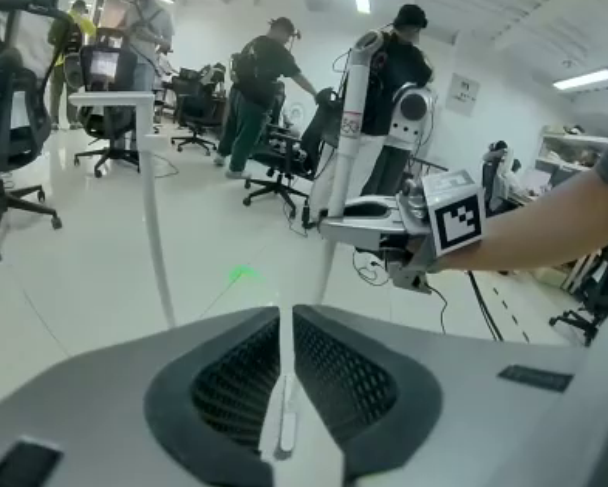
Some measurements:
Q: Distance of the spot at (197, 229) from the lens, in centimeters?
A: 160.1 centimeters
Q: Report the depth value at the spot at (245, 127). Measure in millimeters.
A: 2282 millimeters
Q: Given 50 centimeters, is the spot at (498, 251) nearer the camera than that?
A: Yes
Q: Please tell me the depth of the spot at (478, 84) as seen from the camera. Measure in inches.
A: 115.2 inches
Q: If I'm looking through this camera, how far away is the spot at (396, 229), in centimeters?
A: 26.8 centimeters
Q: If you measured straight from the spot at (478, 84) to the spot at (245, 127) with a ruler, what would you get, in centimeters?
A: 411.8 centimeters
